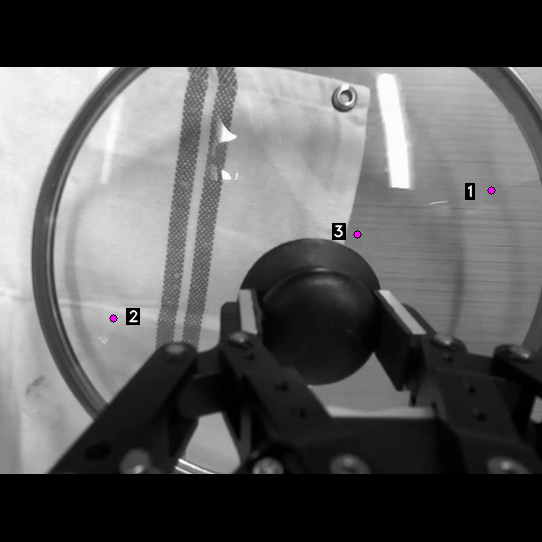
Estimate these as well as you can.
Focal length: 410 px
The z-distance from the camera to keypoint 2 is 225 millimetres.
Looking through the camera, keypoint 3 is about 227 millimetres away.
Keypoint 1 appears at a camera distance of 229 millimetres.
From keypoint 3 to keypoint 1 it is 72 millimetres.
